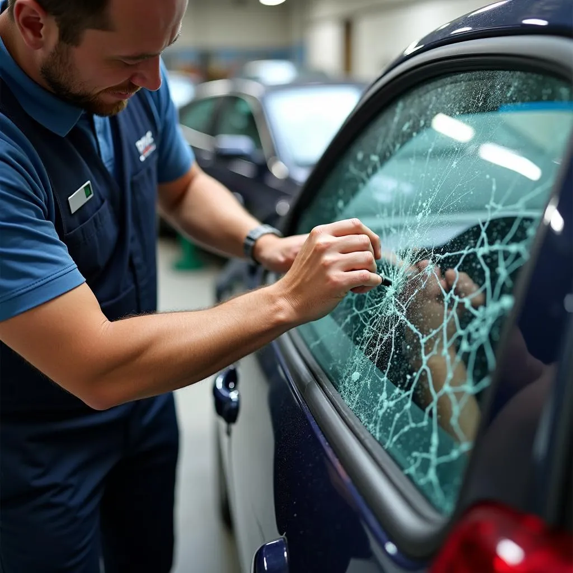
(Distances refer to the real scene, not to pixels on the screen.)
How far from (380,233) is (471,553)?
67 centimetres

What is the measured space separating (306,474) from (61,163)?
2.20 feet

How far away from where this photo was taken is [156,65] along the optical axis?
113 centimetres

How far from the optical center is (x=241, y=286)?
217 centimetres

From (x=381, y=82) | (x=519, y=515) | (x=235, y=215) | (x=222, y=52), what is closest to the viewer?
(x=519, y=515)

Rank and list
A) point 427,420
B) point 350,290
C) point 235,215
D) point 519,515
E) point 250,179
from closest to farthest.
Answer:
1. point 519,515
2. point 427,420
3. point 350,290
4. point 235,215
5. point 250,179

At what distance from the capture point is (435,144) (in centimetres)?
107

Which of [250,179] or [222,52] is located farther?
[222,52]

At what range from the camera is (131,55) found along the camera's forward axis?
3.51 ft

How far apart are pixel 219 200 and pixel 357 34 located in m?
14.7

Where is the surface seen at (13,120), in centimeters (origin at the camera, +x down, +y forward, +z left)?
(-27, 107, 44)

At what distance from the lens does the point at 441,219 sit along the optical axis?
94 centimetres

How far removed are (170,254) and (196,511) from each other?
396 cm

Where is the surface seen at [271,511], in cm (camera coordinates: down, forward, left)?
(34, 101, 2)

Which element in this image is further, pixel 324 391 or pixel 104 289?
pixel 104 289

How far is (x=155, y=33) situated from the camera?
3.45 feet

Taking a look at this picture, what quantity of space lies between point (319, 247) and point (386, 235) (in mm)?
171

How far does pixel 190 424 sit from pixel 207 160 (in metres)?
2.30

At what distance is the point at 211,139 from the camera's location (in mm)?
5000

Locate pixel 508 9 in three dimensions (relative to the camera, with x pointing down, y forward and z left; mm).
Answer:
(-373, 898, -299)

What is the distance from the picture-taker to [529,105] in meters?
0.82

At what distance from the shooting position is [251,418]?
1.28 m

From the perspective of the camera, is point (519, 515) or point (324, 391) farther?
point (324, 391)
